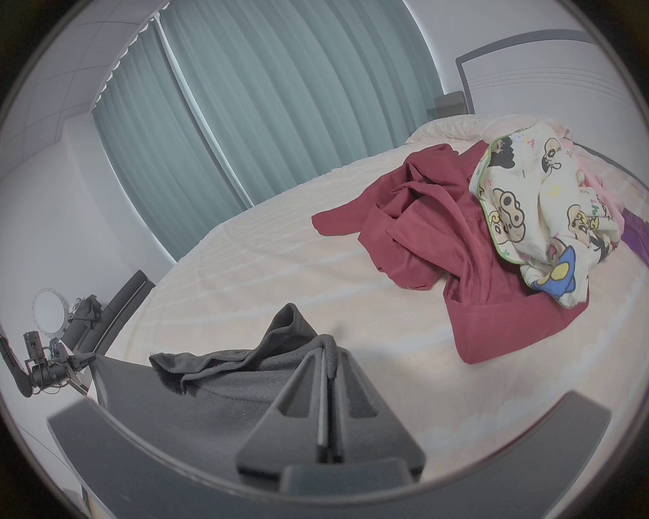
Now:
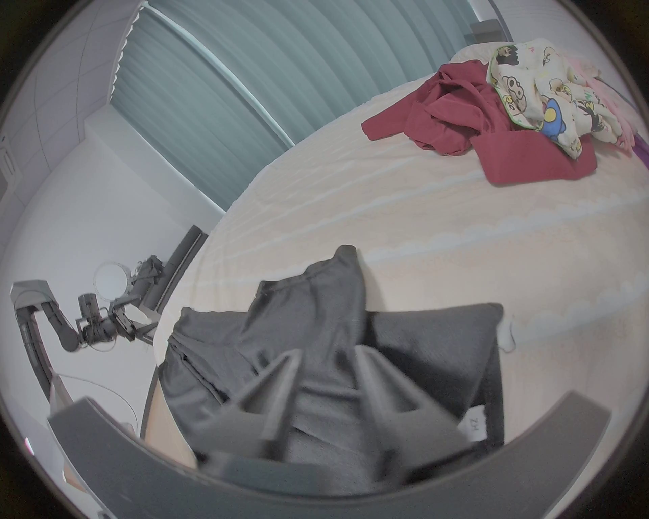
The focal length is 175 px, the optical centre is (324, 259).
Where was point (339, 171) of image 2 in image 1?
[281, 276]
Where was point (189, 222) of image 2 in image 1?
[135, 266]
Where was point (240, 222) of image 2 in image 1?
[176, 297]
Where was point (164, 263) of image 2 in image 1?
[103, 306]
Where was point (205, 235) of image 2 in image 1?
[149, 285]
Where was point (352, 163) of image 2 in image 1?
[296, 267]
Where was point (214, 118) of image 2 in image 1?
[178, 162]
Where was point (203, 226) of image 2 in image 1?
[149, 272]
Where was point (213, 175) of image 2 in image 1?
[168, 220]
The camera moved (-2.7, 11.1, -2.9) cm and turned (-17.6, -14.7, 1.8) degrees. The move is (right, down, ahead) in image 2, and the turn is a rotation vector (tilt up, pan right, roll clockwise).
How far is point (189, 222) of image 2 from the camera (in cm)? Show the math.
Match in image 1: (135, 266)
Lens distortion: too large to triangulate
Depth by eye ≈ 201.2 cm
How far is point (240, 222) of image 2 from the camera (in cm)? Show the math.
Match in image 1: (176, 297)
Lens distortion: too large to triangulate
Depth by eye ≈ 58.9 cm
